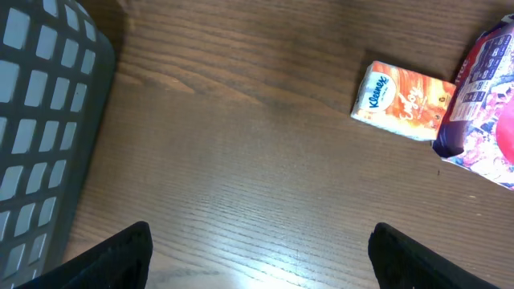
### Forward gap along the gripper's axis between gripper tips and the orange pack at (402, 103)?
The orange pack at (402, 103): 15cm.

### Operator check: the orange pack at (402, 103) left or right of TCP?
Right, I think.

